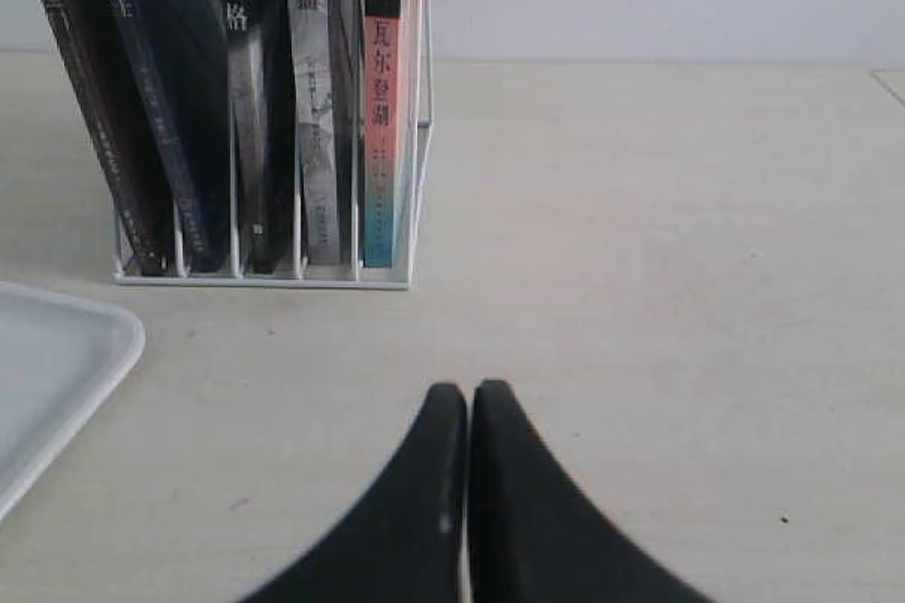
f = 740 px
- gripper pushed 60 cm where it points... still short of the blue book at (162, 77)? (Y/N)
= N
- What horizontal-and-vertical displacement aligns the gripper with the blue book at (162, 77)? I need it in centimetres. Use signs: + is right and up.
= (-14.6, 2.0)
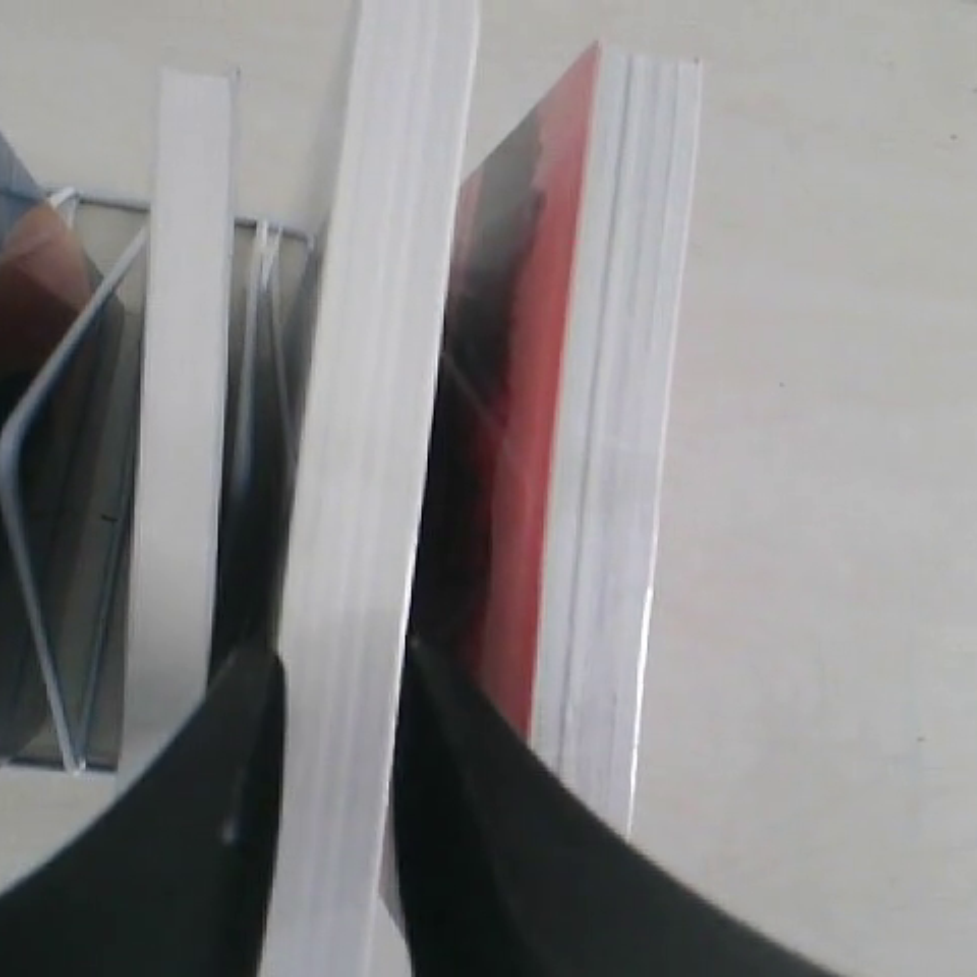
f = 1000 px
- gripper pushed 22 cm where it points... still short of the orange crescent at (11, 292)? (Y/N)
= N
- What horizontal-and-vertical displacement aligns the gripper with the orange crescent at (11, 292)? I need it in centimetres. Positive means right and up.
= (-7.0, 2.8)
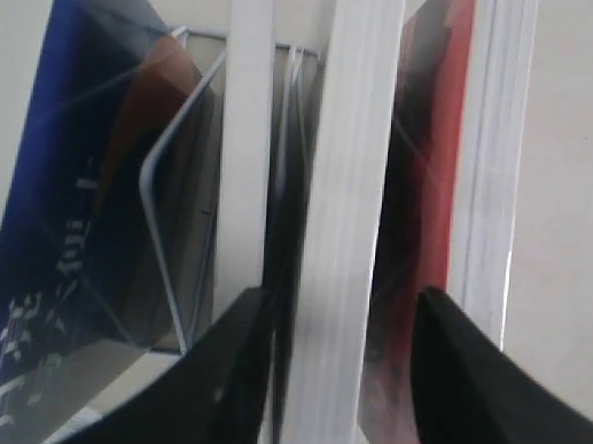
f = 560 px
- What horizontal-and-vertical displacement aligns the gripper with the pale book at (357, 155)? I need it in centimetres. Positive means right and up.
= (0.3, 2.9)
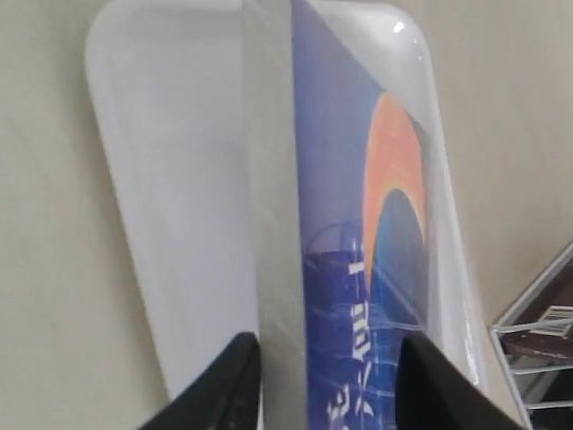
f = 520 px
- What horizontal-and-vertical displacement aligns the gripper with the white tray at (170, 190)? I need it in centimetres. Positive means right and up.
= (-6.9, 1.0)
